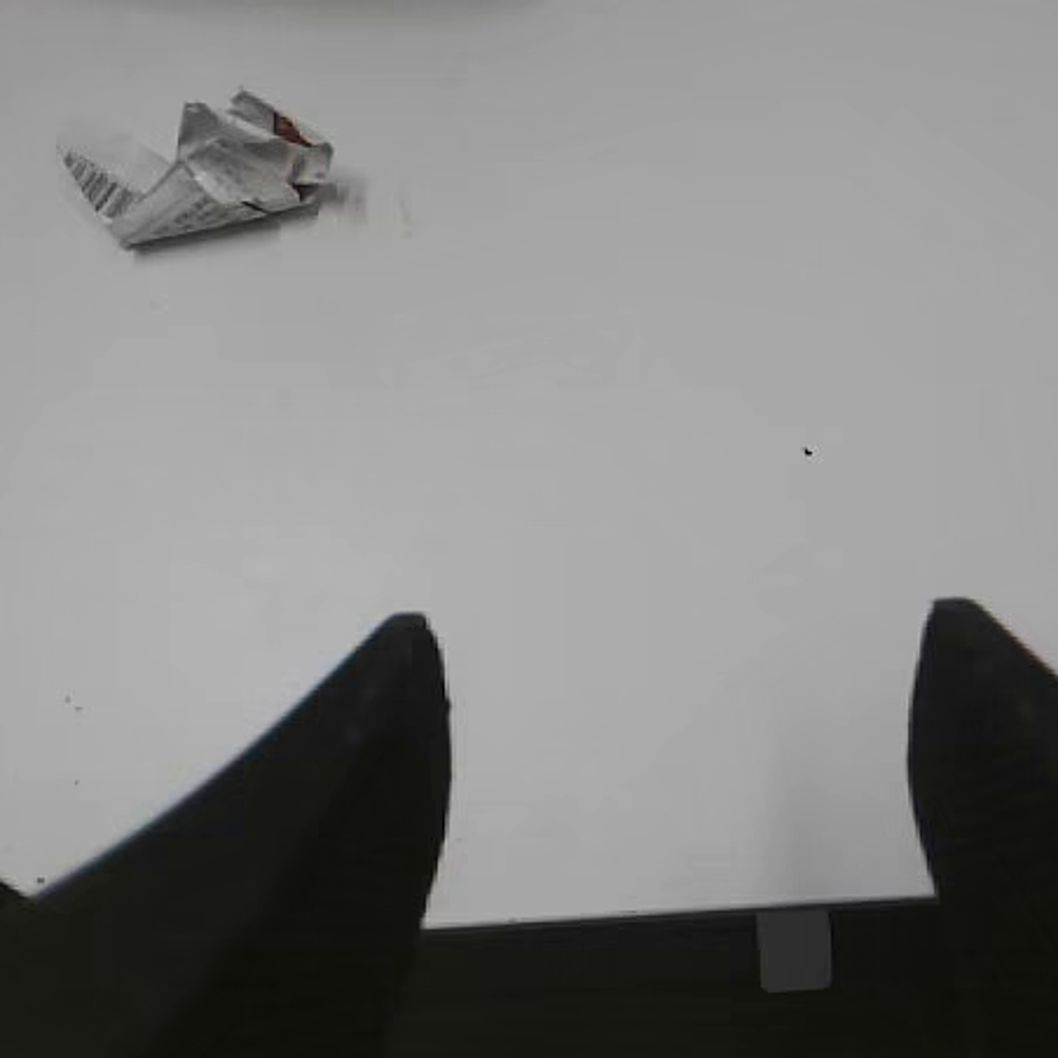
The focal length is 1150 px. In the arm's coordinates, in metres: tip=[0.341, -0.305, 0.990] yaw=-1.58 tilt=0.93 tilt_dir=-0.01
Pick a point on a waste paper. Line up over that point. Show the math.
Waste paper: at (200, 172)
Going straight down, the gripper lands at: (678, 930)
Error right in the picture ≈ -0.153 m
Error up in the picture ≈ 0.229 m
Picture right, in the arm's axes = (cos(yaw), sin(yaw)) = (cos(-1.58), sin(-1.58)) = (-0.009, -1.000)
Picture up, in the arm's axes = (-sin(yaw), cos(yaw)) = (1.000, -0.009)
Move = error right × picture right + error up × picture up = -0.153 × (-0.009, -1.000) + 0.229 × (1.000, -0.009) = (0.230, 0.151) m
Goal = tip + move = (0.341, -0.305) + (0.230, 0.151) = (0.571, -0.154) m
Distance to move = √(0.230² + 0.151²) = 0.275 m
Lined up before moving (within 0.02 m)? 0.275 ≥ 0.02, so no
